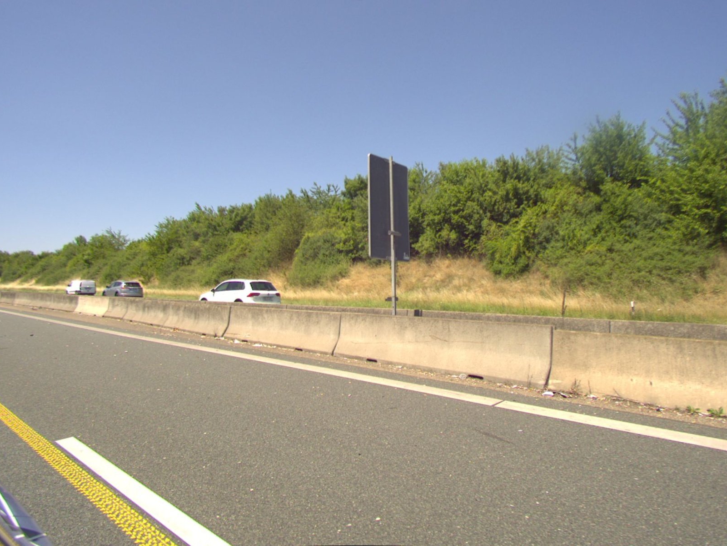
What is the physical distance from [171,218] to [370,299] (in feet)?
149

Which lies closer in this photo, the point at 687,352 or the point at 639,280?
the point at 687,352

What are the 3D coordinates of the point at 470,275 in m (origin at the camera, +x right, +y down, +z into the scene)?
(7.97, 0.20, 33.77)

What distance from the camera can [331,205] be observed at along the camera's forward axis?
57158 millimetres

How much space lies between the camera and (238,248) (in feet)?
175

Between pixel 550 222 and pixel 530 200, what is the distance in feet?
15.7

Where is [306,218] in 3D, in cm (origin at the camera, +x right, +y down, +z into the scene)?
(-664, -610, 5203)

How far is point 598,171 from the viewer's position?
3063 centimetres

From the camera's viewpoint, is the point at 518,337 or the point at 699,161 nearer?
the point at 518,337

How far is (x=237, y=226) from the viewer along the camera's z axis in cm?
6468

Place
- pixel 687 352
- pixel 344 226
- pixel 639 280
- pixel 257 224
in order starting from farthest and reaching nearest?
pixel 257 224 > pixel 344 226 > pixel 639 280 > pixel 687 352

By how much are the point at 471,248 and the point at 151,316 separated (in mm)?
25654

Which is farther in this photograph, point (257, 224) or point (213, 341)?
point (257, 224)

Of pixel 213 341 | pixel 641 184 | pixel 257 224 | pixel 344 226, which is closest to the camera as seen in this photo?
pixel 213 341

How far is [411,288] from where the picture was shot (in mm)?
35101

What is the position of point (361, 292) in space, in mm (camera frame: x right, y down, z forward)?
(-205, 1591, 37712)

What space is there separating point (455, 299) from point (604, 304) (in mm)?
8326

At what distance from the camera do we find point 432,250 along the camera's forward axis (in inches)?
1454

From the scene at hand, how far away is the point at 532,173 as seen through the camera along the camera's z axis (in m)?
34.6

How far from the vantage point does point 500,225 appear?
33041 millimetres

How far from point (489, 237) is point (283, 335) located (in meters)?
27.2

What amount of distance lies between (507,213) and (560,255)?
551 cm

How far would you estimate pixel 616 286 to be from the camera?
85.1 ft
